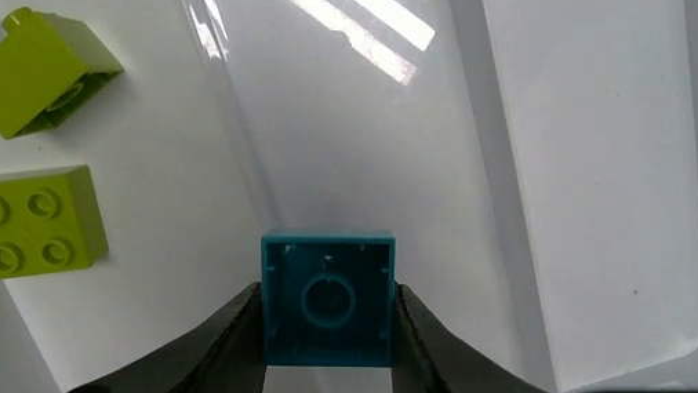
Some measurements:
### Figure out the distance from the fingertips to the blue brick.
Around 8 mm

